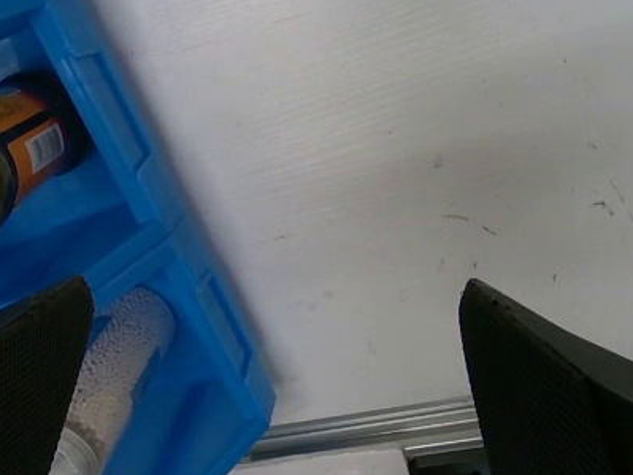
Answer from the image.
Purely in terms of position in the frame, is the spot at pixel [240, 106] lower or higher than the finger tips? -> Higher.
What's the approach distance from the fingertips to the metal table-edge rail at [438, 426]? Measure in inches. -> 3.7 in.
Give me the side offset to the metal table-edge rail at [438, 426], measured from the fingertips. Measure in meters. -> Right by 0.110 m.
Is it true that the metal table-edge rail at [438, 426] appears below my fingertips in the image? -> Yes.
